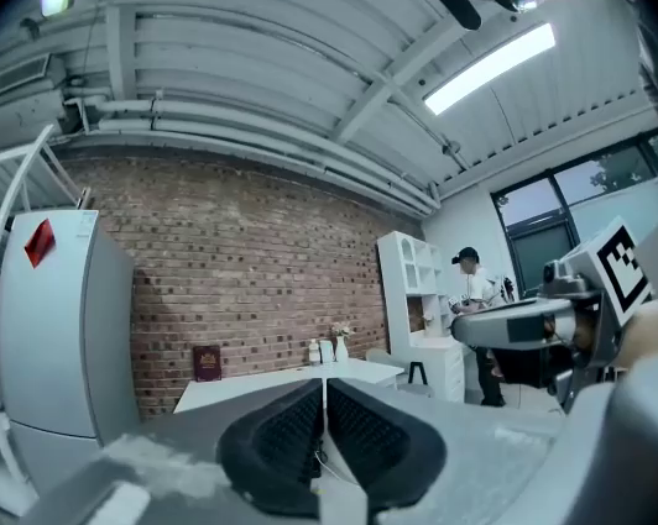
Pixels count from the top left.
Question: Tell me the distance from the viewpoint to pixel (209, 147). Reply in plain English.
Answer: The estimated depth of pixel (209, 147) from the camera is 1.31 m.

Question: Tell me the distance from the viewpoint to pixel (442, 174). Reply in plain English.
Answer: The estimated depth of pixel (442, 174) from the camera is 2.40 m.

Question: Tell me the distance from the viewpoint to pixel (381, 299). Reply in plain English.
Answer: The estimated depth of pixel (381, 299) from the camera is 1.91 m.

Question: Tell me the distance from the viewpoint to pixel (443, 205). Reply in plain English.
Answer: The estimated depth of pixel (443, 205) from the camera is 2.59 m.

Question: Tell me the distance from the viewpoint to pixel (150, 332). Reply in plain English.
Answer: The estimated depth of pixel (150, 332) from the camera is 0.80 m.

